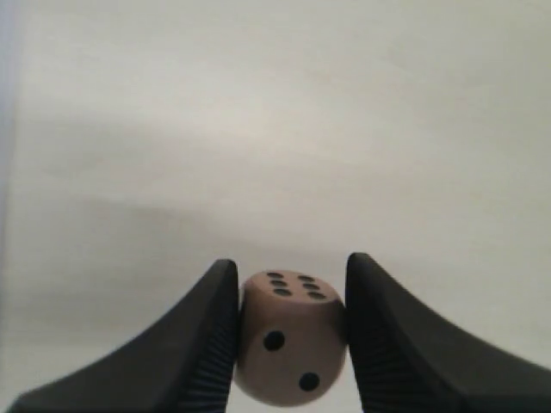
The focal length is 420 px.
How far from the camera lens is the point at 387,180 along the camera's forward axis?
245mm

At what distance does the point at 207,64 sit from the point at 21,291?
0.130 metres

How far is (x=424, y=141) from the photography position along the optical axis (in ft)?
0.824

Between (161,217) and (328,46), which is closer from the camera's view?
(161,217)

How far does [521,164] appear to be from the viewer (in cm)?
28.1

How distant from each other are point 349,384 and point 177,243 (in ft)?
0.446

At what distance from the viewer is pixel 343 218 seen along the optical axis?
238mm

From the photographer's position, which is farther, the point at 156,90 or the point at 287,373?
the point at 156,90

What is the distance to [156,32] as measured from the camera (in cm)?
19.3

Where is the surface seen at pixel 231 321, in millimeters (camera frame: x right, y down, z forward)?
(-11, 33, 105)

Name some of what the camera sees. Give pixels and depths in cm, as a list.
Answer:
- tan die (291,335): 10.3 cm

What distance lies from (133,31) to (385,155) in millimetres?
145

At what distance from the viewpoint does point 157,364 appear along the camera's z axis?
6.6cm

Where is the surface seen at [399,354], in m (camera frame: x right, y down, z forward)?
(0.021, 0.028, 0.072)

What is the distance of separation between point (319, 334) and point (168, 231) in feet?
0.389

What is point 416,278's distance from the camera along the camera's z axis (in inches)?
10.29

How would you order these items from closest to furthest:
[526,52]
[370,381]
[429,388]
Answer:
[429,388] < [370,381] < [526,52]

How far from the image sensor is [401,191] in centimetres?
24.9
